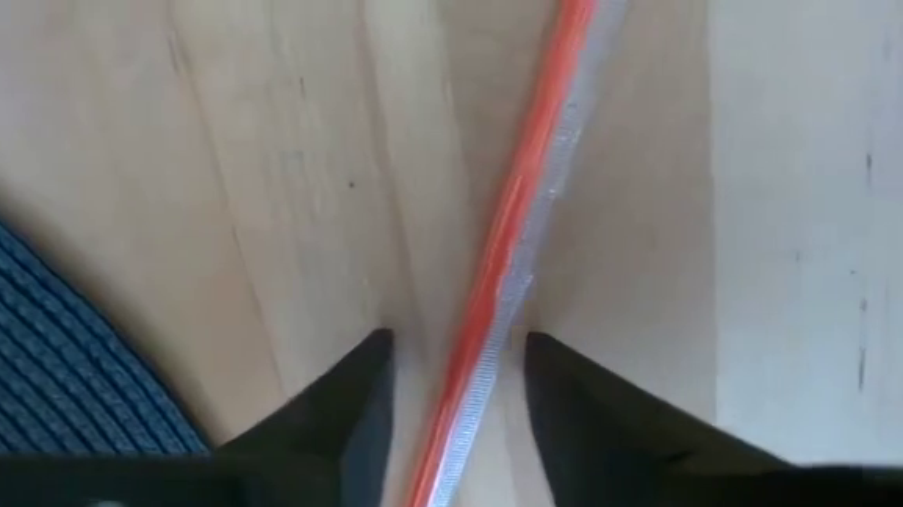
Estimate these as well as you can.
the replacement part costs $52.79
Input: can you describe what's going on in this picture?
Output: a long, thin strip that's orange-red on one side and silvery on the other lies on a pale wooden surface. the black gripper fingers are at the bottom, on either side of it. part of a dark blue ribbed, woven-looking item shows at the left edge.
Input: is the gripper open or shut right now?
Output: it's open, with a gap between the two fingers.
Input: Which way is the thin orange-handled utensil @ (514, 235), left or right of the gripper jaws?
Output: Right.
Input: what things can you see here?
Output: a thin orange-red and silvery strip, a dark blue ribbed item, a pale wooden surface and two black gripper fingers.
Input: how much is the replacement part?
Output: $52.79
